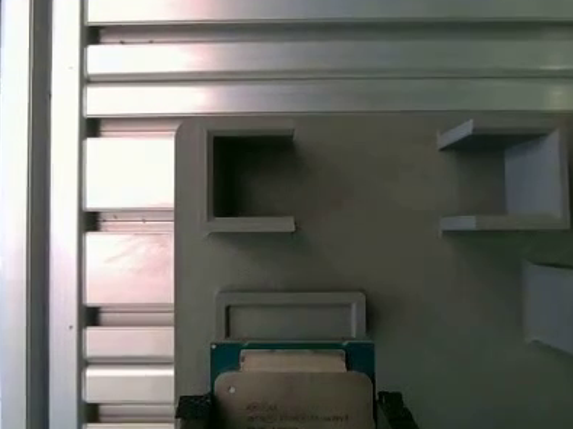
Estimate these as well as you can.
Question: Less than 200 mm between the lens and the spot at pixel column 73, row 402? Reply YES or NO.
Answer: NO

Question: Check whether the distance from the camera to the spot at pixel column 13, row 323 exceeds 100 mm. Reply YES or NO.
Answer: YES

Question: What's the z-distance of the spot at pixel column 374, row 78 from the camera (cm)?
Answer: 24 cm

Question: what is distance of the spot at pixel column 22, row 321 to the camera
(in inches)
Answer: 9 in

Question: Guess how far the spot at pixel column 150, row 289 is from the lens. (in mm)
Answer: 240 mm

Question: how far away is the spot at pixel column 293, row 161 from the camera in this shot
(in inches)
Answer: 9 in

